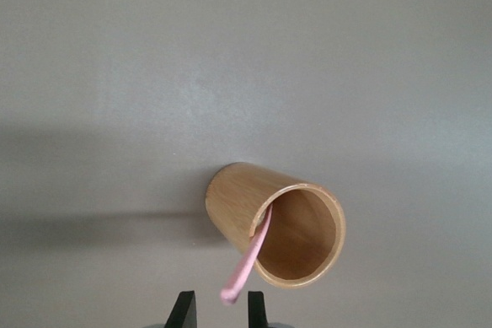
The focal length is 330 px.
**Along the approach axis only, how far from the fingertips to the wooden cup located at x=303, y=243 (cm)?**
11.8 centimeters

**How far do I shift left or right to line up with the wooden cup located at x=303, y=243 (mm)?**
Right: 64 millimeters

